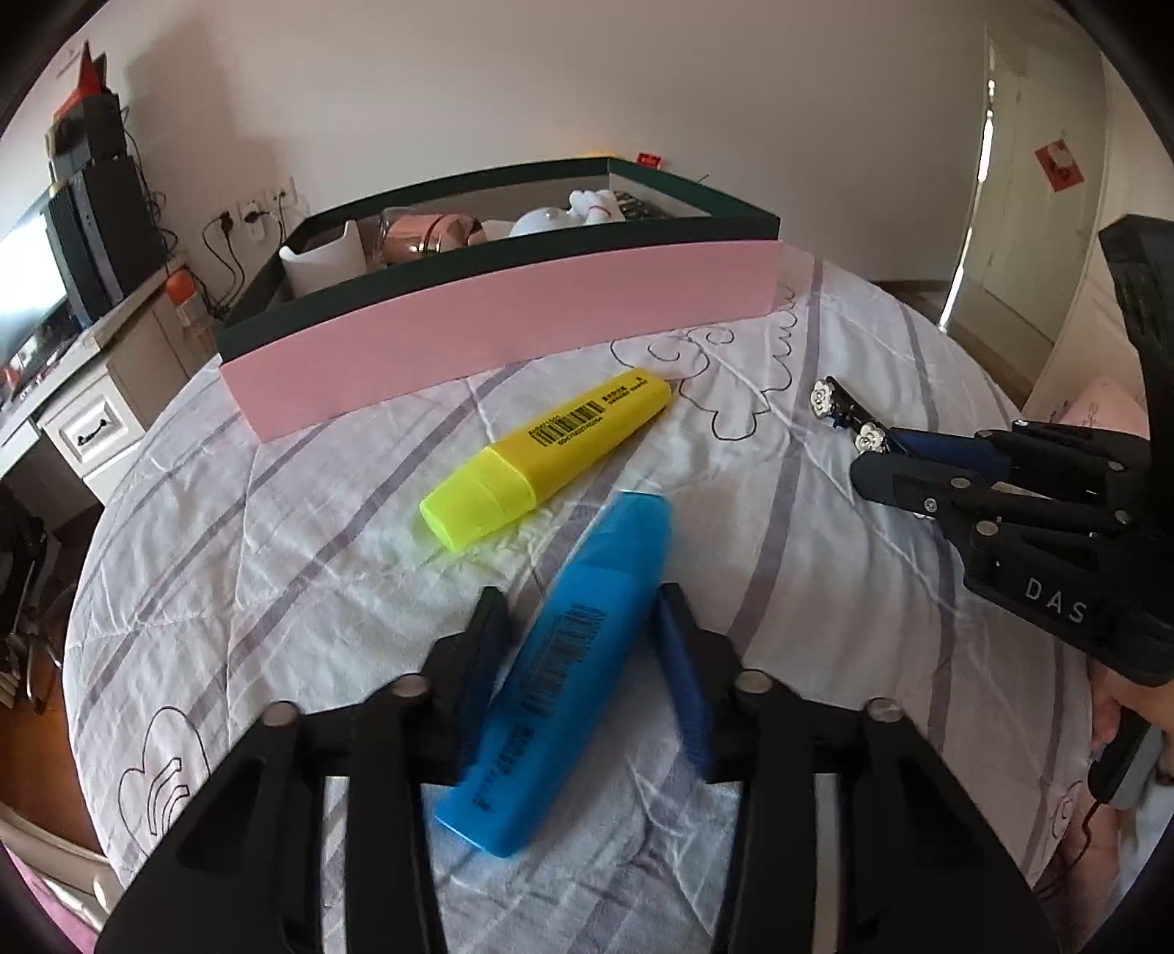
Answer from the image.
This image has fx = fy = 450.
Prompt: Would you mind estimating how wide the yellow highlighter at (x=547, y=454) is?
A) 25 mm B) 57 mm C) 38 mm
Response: A

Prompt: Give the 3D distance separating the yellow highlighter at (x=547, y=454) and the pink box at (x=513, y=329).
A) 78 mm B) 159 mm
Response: A

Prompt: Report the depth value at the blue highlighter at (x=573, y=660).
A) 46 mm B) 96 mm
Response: B

